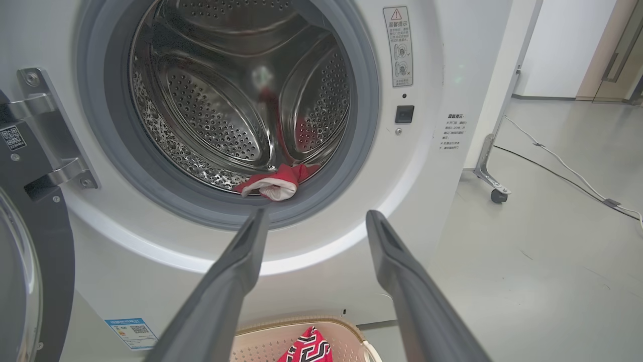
camera distance: pixel column 343, row 47 less than pixel column 177, row 296? yes
Is pixel column 112, row 84 further back in the scene than pixel column 330, row 285? no
Along the viewing direction, how far away is pixel column 108, row 130 in metres? Leave out the unit. 0.28
I want to know how far pixel column 343, row 47 is from pixel column 479, row 59. In metres, please. Leave out the unit. 0.15
How far away from the viewer does pixel column 127, row 142 sit in metres? Leave out the unit. 0.29
